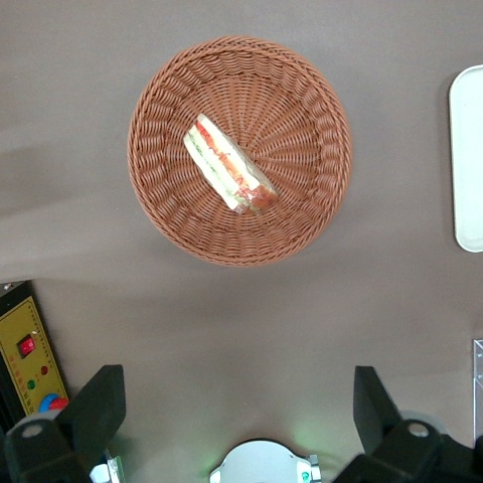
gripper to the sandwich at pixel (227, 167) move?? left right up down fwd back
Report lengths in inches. 1.5 inches to the left, then 3.7 inches up, then 12.6 inches forward
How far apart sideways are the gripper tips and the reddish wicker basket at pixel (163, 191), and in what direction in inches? 5.4 inches to the left
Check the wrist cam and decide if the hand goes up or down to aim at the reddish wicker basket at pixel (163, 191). up
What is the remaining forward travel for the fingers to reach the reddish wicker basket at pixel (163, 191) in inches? around 15.9 inches
